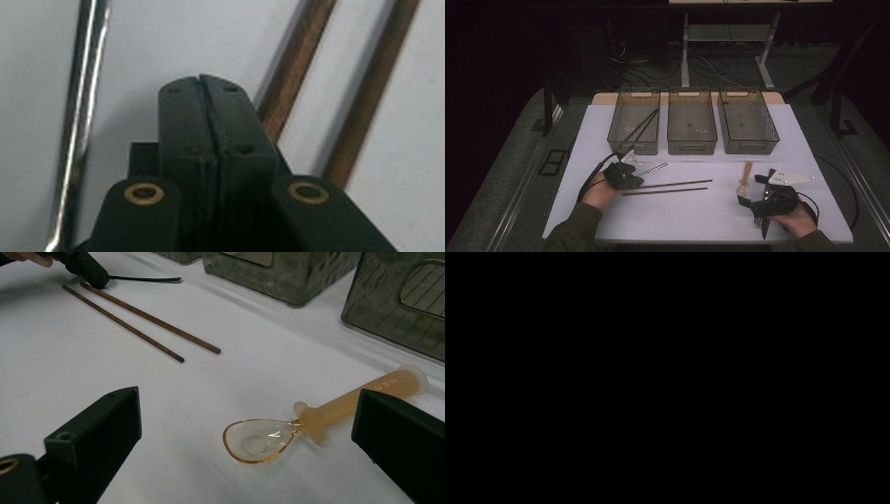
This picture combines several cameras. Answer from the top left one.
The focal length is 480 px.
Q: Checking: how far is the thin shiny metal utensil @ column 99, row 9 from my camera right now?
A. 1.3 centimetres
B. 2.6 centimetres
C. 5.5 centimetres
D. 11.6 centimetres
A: D
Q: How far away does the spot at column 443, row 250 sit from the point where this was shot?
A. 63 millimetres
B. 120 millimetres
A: B
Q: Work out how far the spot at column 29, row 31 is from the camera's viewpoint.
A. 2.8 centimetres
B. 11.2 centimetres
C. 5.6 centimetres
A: B
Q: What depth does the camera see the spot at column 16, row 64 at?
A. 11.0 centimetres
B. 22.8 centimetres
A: A
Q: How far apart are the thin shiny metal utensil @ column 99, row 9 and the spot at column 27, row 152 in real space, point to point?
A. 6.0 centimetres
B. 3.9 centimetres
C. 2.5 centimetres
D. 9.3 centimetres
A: B
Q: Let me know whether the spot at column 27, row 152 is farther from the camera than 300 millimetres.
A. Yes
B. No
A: B
